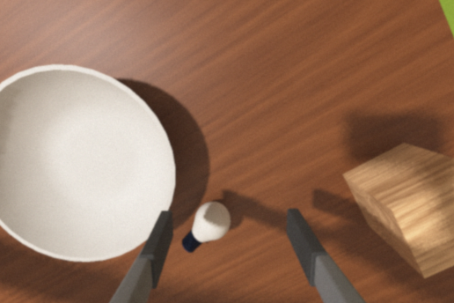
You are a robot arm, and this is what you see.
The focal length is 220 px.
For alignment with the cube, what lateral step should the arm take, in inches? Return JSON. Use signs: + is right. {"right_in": 4.6}
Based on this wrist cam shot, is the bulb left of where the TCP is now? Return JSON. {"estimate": true}
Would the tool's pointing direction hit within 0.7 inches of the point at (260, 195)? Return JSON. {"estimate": false}
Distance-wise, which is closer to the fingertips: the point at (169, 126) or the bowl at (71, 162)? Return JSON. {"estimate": "point at (169, 126)"}
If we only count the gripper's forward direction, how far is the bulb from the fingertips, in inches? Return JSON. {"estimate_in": 1.1}
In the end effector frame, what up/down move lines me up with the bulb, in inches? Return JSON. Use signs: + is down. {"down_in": 0.9}
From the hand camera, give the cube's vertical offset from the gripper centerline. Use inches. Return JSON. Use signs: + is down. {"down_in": -0.4}
